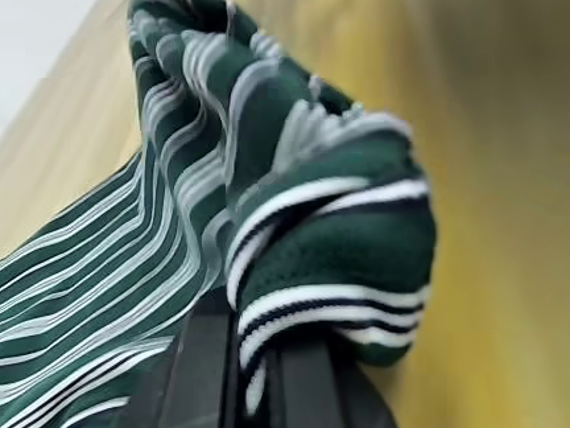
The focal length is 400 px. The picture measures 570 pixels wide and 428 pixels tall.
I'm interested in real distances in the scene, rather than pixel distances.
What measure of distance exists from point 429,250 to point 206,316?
0.039 metres

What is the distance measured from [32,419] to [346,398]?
15.9 cm

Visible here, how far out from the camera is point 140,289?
0.171 meters

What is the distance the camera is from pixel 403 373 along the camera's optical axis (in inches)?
4.11

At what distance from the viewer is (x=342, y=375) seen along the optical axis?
59 mm

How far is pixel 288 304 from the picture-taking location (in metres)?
0.062

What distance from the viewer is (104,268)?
0.665ft

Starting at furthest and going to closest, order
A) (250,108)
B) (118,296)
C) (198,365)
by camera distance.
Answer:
(118,296) > (250,108) > (198,365)

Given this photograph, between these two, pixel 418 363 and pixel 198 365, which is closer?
pixel 198 365

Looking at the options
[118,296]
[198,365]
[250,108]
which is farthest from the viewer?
[118,296]

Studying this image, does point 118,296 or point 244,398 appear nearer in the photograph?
point 244,398

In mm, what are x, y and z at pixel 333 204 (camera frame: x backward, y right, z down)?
(-66, 8, -1)

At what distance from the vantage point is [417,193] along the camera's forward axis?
0.067 m

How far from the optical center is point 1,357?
0.200 meters

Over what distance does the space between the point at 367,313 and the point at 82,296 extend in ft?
0.601

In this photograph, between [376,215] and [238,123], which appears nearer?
[376,215]

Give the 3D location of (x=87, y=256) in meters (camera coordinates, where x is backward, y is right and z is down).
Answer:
(-0.223, -0.116, 0.025)

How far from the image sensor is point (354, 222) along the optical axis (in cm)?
6.4

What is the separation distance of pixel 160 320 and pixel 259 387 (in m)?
0.098

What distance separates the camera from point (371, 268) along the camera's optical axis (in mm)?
63

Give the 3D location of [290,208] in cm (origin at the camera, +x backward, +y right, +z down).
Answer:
(-6.8, 0.1, -0.1)

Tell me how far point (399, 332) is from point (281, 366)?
0.072 feet
